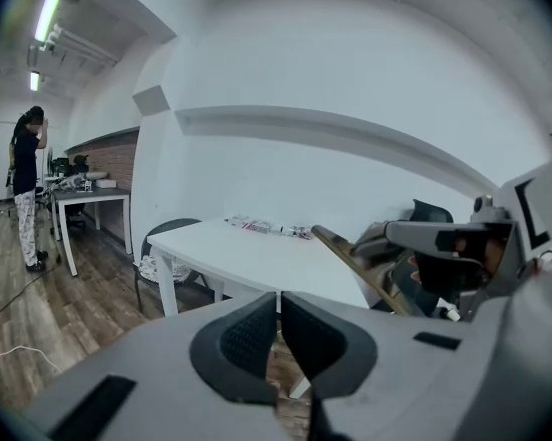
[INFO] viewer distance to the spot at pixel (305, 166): 90.1 cm
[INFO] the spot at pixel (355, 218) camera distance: 89.1 cm
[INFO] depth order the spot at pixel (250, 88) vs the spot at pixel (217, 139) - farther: The spot at pixel (217, 139)
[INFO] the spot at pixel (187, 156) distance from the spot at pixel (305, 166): 93.1 cm
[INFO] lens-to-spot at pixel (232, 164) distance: 99.3 cm
